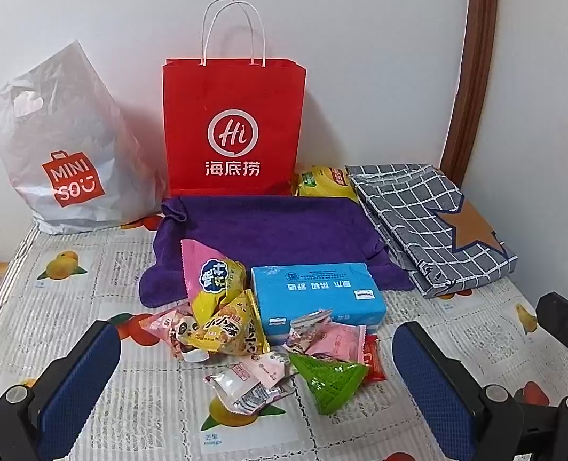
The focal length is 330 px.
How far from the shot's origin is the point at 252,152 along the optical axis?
549 mm

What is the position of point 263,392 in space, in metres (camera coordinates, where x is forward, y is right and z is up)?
(0.307, -0.019, -0.166)

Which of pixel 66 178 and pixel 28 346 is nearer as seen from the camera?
pixel 28 346

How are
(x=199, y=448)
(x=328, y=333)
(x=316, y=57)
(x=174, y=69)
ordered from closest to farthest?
(x=199, y=448) < (x=328, y=333) < (x=174, y=69) < (x=316, y=57)

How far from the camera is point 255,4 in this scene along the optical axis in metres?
0.506

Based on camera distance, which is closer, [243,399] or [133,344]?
[243,399]

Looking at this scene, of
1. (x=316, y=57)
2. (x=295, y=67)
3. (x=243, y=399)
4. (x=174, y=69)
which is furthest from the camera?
(x=316, y=57)

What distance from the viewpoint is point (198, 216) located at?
56.7 cm

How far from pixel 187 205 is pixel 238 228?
0.102 metres

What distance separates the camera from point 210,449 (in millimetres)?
255

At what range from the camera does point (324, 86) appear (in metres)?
0.633

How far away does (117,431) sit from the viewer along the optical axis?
9.80 inches

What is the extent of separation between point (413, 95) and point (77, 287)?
783 millimetres

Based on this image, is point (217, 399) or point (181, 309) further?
point (181, 309)

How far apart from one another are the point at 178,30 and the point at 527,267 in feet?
2.856

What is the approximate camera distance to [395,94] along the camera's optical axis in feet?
2.227

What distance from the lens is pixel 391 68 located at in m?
0.640

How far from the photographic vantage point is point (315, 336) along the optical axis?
0.331 meters

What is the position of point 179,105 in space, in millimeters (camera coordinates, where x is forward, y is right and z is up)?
(473, -163, 199)

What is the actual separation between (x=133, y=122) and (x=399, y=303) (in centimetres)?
57.4

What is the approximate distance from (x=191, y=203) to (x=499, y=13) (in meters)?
0.842

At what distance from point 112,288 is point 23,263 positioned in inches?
7.43

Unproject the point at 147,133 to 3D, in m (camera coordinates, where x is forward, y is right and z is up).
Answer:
(0.592, -0.269, 0.195)
